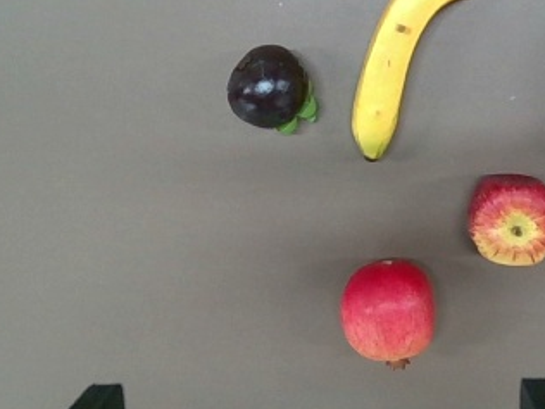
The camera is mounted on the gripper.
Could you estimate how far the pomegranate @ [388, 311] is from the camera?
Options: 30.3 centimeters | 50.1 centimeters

50.1 centimeters

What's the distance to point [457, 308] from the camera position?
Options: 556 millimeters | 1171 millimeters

556 millimeters

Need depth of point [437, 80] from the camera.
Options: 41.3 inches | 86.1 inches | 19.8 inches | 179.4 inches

19.8 inches

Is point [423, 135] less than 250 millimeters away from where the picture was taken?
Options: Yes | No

No

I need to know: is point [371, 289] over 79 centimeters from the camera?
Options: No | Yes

No

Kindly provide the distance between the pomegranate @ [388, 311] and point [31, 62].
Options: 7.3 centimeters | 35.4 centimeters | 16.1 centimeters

35.4 centimeters

